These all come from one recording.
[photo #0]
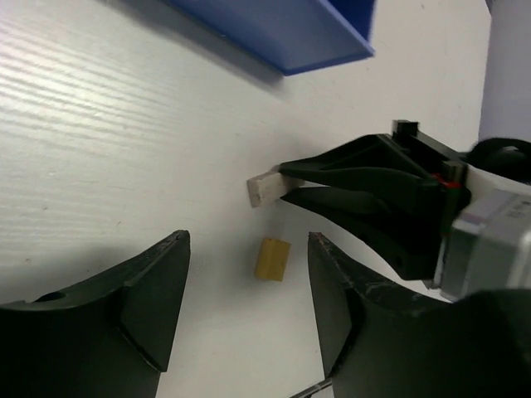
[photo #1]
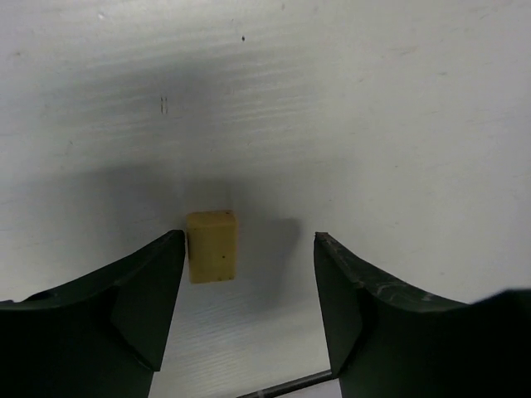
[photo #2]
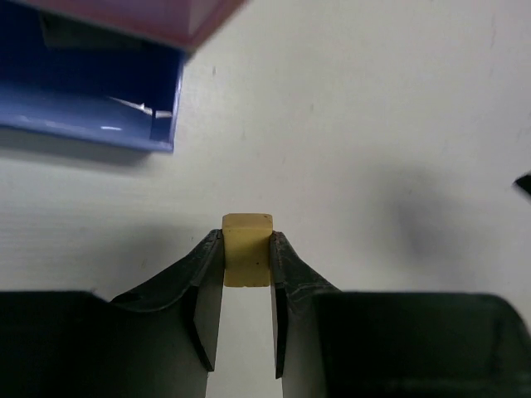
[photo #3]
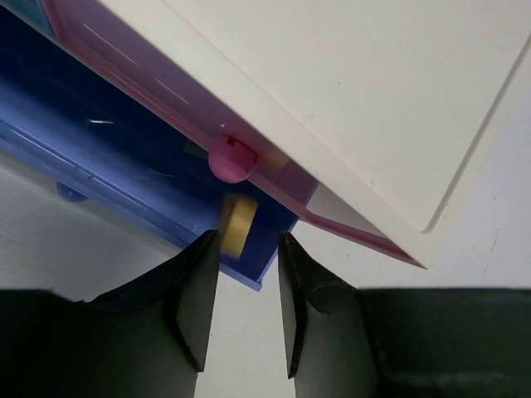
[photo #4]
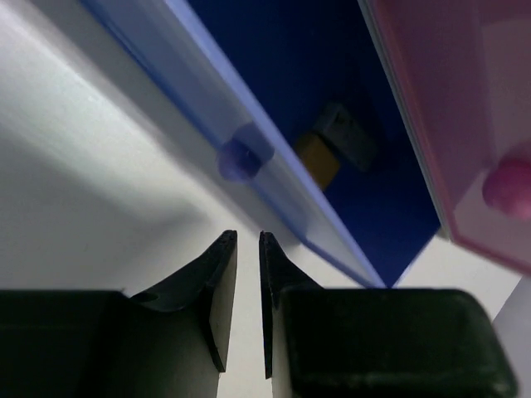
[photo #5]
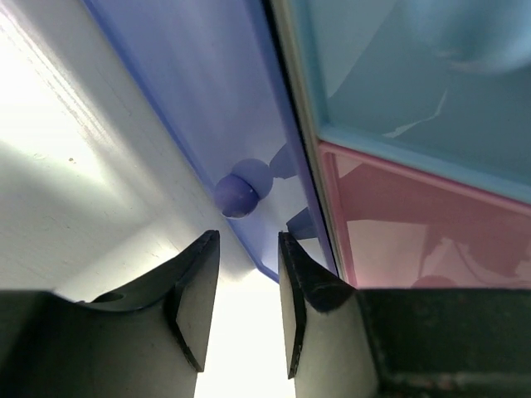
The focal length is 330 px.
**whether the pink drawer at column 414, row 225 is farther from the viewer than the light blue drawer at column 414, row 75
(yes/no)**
yes

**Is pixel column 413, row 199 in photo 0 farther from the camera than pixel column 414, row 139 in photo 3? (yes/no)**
yes

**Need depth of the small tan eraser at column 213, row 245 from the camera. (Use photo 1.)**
about 15 centimetres

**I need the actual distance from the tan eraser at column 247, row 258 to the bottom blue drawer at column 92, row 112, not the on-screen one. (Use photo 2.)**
about 15 centimetres

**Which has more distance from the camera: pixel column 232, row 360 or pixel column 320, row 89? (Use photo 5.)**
pixel column 232, row 360

